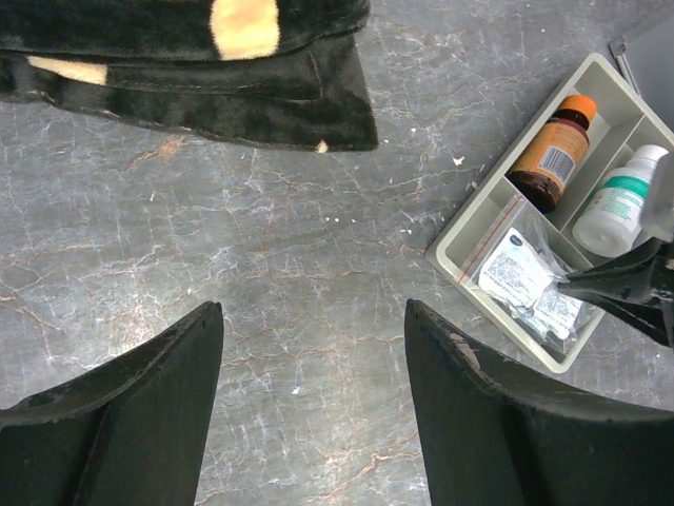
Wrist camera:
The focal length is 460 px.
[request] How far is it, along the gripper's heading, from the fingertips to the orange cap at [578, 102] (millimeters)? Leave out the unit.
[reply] 247
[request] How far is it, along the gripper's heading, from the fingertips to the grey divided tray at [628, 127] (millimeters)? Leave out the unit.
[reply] 255
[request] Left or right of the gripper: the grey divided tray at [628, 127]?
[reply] right
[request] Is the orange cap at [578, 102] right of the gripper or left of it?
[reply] right
